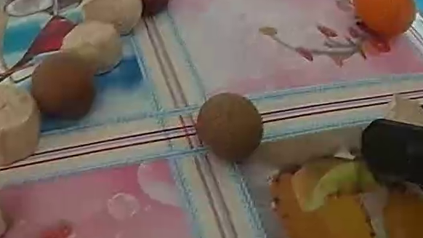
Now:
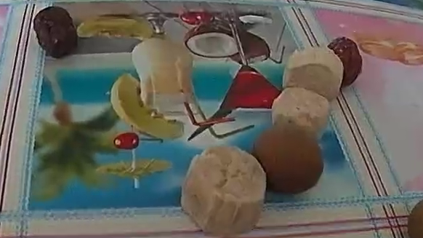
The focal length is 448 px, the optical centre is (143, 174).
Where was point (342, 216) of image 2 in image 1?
[129, 132]
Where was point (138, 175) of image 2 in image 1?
out of view
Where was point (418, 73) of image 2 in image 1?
out of view
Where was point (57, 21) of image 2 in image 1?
out of view
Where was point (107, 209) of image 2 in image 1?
out of view
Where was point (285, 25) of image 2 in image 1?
out of view
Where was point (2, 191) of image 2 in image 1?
out of view
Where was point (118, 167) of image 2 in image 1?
out of view
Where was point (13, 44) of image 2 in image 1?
out of view
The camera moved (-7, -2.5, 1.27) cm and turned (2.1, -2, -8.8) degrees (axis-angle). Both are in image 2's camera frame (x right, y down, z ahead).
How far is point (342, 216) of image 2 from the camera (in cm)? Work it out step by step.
Same point in image 1: (129, 132)
Lens distortion: too large to triangulate
Depth by eye ≈ 15.1 cm
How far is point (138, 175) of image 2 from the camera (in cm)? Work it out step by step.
Same point in image 1: out of view, so can't triangulate
Depth by eye ≈ 15.8 cm
